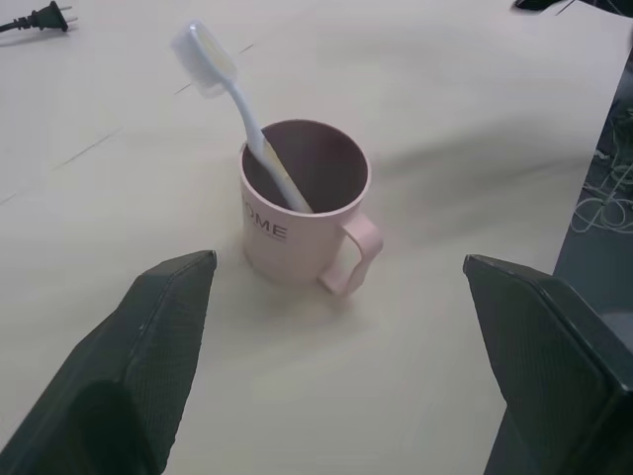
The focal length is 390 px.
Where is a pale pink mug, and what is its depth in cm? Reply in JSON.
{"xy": [291, 246], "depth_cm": 24.6}
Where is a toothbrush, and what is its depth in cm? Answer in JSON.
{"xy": [205, 59], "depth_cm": 20.7}
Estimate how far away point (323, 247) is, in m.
0.253
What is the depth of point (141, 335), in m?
0.062
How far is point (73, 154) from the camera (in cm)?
33.7
